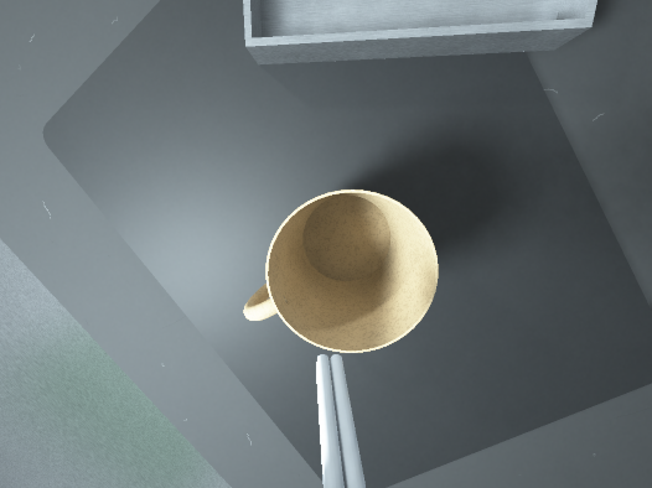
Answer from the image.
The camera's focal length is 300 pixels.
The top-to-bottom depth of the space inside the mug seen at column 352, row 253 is 10.1 cm.
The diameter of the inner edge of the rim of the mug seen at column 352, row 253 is 8.3 cm.
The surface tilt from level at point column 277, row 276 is 88°.
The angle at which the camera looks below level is 78°.
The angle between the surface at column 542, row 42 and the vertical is 0°.
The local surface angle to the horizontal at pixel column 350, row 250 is 0°.
